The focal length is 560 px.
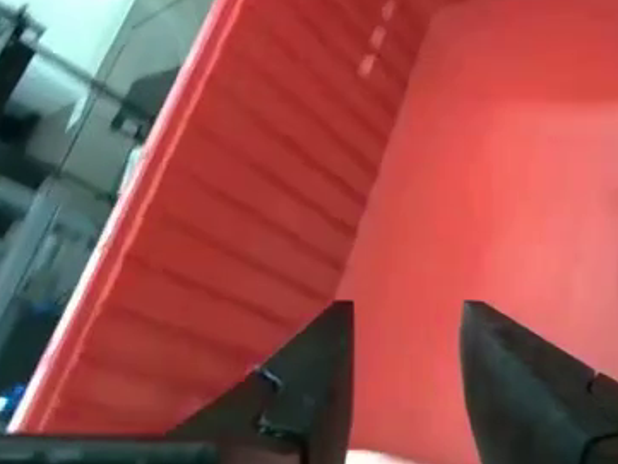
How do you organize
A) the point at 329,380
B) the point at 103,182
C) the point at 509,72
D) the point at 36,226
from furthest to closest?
the point at 103,182 → the point at 36,226 → the point at 509,72 → the point at 329,380

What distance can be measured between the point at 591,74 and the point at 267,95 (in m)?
0.25

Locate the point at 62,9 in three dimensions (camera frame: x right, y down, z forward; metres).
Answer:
(-1.816, -1.653, 4.262)

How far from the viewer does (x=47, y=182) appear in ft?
10.91

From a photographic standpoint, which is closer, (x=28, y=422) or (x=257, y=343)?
(x=28, y=422)

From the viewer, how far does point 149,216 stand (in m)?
0.38

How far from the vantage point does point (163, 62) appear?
374.8 cm

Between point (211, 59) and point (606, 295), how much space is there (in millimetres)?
314

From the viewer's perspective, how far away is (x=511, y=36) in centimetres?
47.7

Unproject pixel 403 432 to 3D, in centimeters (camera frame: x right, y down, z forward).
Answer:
(7.0, 14.8, 40.5)

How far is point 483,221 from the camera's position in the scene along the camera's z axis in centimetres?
42.8

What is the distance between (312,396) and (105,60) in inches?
190.57

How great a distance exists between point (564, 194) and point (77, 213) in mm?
3191

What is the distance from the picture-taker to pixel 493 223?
0.42 m

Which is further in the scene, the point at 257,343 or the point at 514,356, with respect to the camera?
the point at 257,343

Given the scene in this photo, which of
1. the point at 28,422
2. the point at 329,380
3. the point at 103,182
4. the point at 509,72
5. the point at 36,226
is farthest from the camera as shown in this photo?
the point at 103,182

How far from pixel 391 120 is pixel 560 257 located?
0.741ft

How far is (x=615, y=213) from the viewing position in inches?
14.06

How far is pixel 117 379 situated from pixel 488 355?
0.34 metres

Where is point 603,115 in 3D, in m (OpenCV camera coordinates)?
(0.217, -0.086, 0.389)

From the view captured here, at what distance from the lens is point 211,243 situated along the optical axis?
411 mm

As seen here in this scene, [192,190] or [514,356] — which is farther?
[192,190]

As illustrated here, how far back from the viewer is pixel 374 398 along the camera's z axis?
43.4cm
